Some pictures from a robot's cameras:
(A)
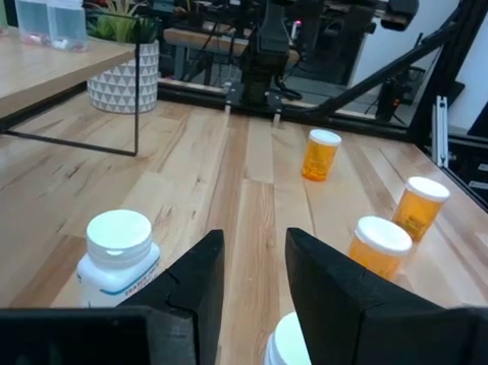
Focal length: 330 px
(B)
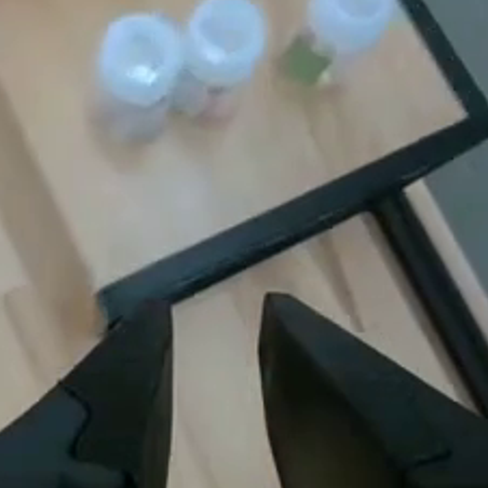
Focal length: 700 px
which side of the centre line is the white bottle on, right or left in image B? right
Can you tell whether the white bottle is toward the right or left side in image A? left
